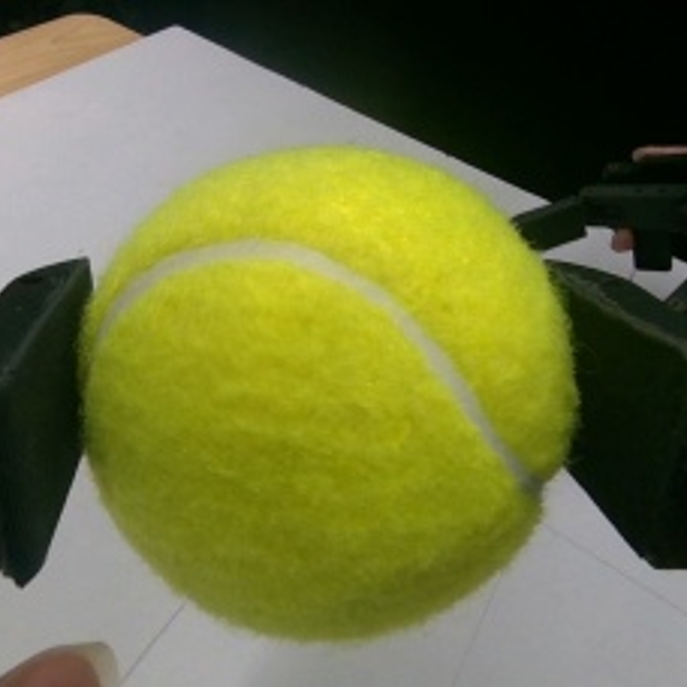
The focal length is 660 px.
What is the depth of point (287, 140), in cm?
45.0
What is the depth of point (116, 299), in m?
0.089
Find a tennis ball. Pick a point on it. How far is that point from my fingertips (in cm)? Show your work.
Where the fingertips would meet: pixel (299, 333), depth ≈ 10.8 cm
Tennis ball: pixel (329, 393), depth ≈ 7.5 cm
Ahead = object depth - fingertip depth = 7.5 - 10.8 = -3.3 cm
Right of the fingertips ≈ 0.2 cm
Down from the fingertips ≈ 0.8 cm
Distance = √(ahead² + right² + down²) = √((-3.3)² + 0.2² + 0.8²) = 3.4 cm
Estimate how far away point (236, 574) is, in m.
0.085
